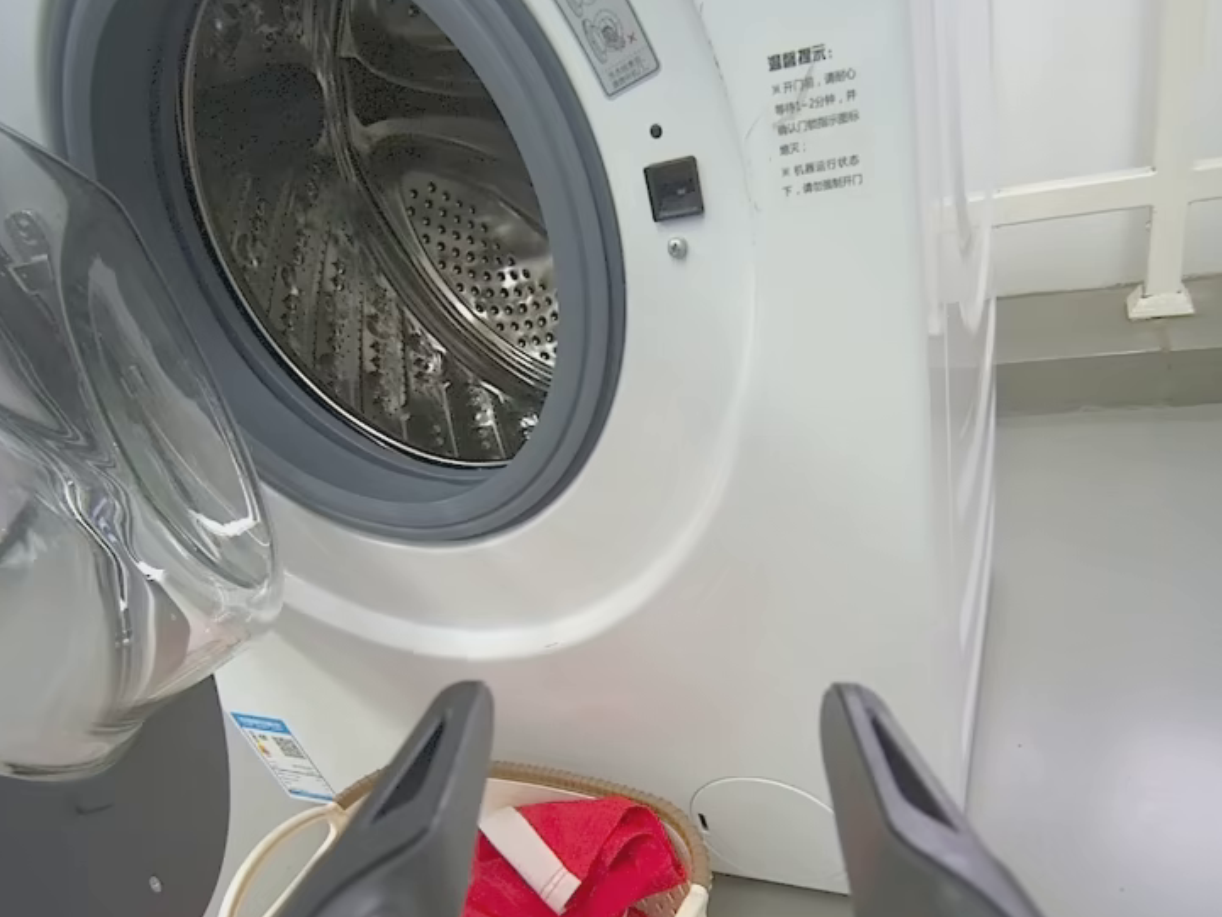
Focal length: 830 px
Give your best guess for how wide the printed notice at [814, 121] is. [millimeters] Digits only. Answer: 31
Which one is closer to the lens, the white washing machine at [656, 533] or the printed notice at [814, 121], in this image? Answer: printed notice
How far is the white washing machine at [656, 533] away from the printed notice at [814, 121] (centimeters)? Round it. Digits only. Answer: 21
